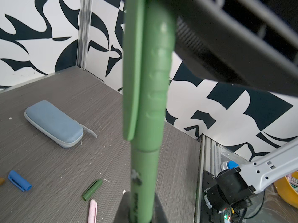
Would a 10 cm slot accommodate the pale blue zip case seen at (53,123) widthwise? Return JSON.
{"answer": true}
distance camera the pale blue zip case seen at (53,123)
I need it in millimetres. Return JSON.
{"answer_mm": 407}
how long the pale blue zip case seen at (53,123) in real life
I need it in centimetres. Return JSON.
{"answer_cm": 17.9}
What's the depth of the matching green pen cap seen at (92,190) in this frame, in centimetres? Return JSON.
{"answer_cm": 35.2}
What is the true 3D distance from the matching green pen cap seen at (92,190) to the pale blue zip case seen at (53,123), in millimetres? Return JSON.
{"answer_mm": 210}
